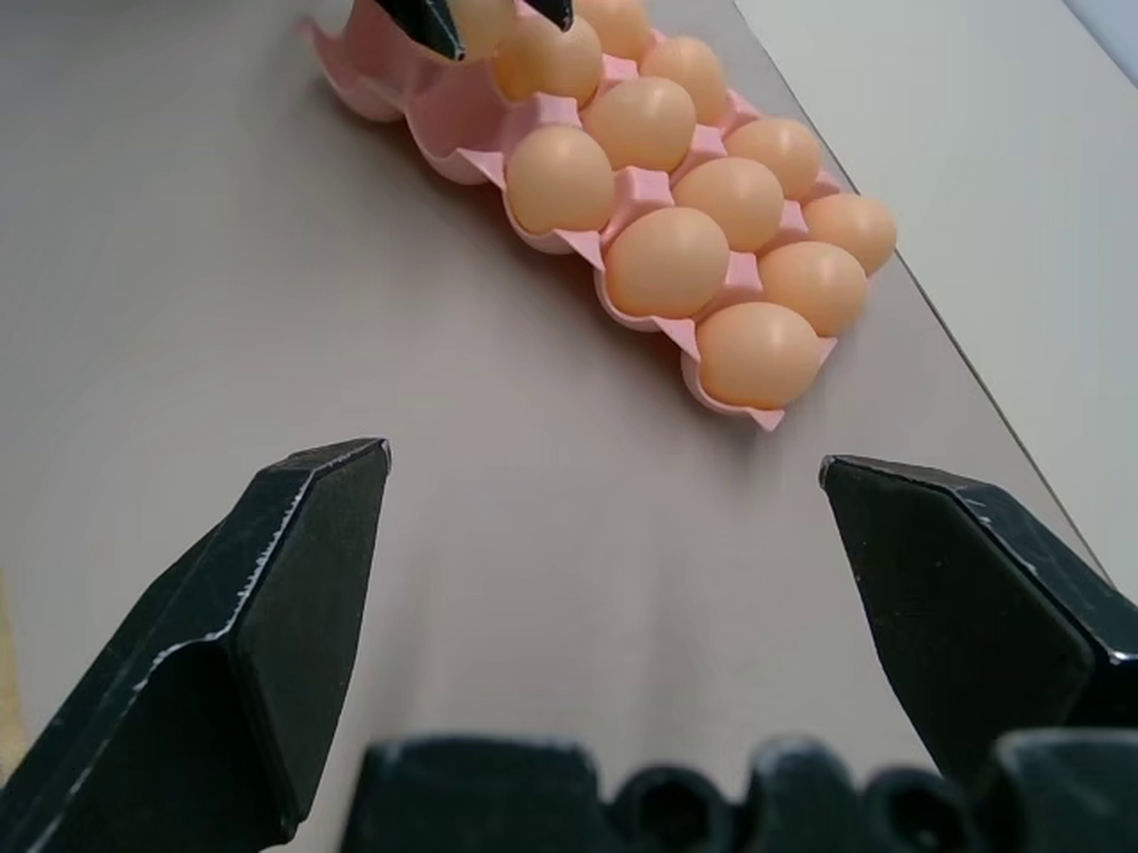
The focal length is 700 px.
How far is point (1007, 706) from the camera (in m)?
0.066
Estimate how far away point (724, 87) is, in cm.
30.0
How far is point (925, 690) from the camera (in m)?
0.078
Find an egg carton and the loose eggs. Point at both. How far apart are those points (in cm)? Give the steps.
Egg carton: pixel (466, 164), depth ~ 24.5 cm
Loose eggs: pixel (667, 260), depth ~ 23.9 cm
Difference across the image ~ 7.8 cm
Depth difference = 24.5 - 23.9 = 0.6 cm
Straight-line distance = sqrt(difference across the image**2 + depth difference**2) = sqrt(7.8**2 + 0.6**2) = 7.8 cm
